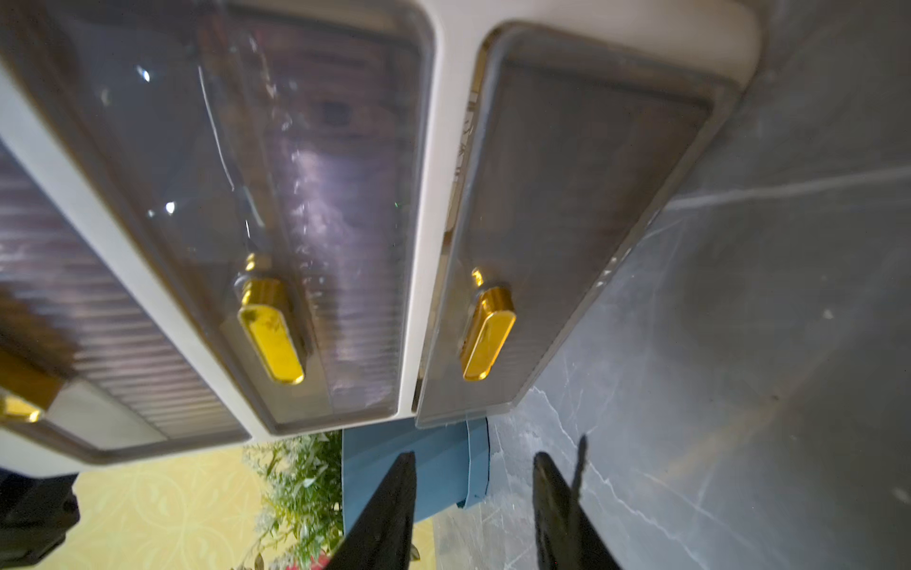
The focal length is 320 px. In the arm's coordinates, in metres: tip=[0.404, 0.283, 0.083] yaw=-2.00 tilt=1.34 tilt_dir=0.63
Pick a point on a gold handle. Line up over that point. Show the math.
Gold handle: at (264, 301)
Spot straight below the gripper: (671, 441)
Gap right in the picture: about -0.015 m
Gap up in the picture: about 0.046 m
Picture right, in the arm's axes = (cos(yaw), sin(yaw)) = (cos(-2.00), sin(-2.00)) = (-0.416, -0.909)
Picture up, in the arm's axes = (-sin(yaw), cos(yaw)) = (0.909, -0.416)
Move = gap right * picture right + gap up * picture up = -0.015 * (-0.416, -0.909) + 0.046 * (0.909, -0.416) = (0.048, -0.006) m
Goal = tip + move = (0.404, 0.283) + (0.048, -0.006) = (0.452, 0.277) m
Length of the move = sqrt(0.048^2 + (-0.006)^2) = 0.048 m
Lined up already (within 0.02 m)? 0.048 >= 0.02, so no
